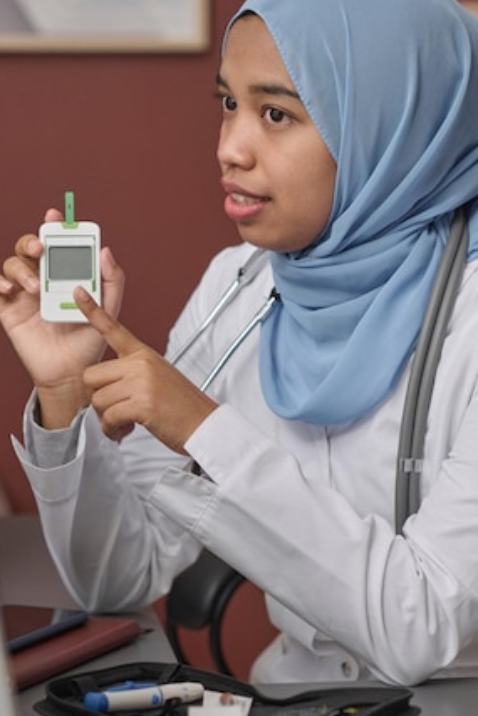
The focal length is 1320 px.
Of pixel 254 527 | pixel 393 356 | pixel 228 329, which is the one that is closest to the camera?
pixel 254 527

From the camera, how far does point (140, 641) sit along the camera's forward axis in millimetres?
1291

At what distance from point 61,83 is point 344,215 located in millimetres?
1329

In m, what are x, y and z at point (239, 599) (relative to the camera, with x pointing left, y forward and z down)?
(0.00, 2.73, 0.50)

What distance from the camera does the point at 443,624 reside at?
3.89 ft

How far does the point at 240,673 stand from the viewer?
273 cm

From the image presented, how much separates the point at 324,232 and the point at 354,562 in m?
0.47

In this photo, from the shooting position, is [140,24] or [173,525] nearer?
[173,525]

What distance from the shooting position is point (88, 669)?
1185 mm

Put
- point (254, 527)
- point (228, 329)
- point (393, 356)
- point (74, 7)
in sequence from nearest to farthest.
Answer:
point (254, 527) < point (393, 356) < point (228, 329) < point (74, 7)

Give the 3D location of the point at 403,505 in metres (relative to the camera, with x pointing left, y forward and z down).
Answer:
(-0.17, 1.34, 0.15)

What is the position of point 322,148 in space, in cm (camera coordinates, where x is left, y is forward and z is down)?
(-9, 145, -23)

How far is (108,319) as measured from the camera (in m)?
1.22

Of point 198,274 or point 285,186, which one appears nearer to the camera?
point 285,186

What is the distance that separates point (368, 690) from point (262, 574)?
197 mm

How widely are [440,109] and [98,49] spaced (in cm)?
130

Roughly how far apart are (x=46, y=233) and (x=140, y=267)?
4.85ft

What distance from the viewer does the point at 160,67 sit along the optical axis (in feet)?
8.72

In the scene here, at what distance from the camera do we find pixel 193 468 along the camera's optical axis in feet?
3.93

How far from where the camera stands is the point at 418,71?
145 centimetres

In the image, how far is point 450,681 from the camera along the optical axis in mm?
1147

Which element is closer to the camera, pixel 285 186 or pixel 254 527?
pixel 254 527

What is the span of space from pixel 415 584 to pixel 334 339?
414 mm
